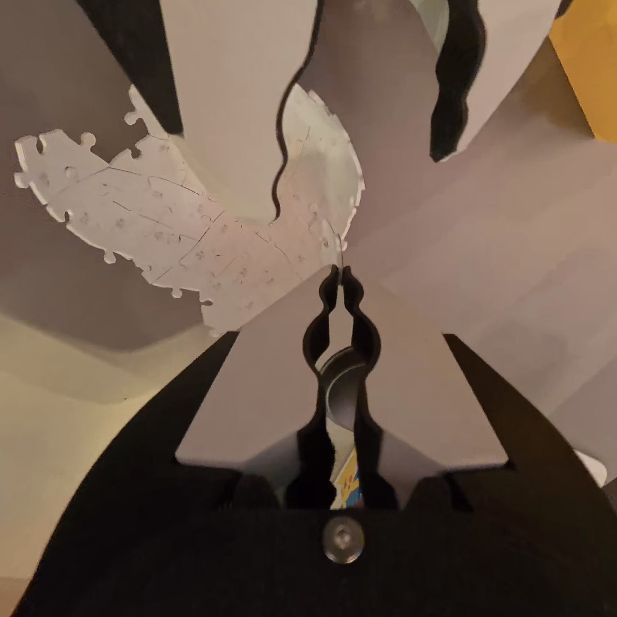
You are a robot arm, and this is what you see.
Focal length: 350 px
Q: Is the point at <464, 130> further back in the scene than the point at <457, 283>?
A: no
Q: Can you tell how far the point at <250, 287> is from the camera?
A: approx. 20.6 centimetres
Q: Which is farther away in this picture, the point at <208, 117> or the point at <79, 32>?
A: the point at <79, 32>
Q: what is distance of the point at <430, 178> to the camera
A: approx. 21.0 centimetres
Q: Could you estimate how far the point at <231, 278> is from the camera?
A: approx. 20.8 centimetres
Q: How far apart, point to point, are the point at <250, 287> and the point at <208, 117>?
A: approx. 13.5 centimetres
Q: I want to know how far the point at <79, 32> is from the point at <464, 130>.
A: approx. 21.5 centimetres
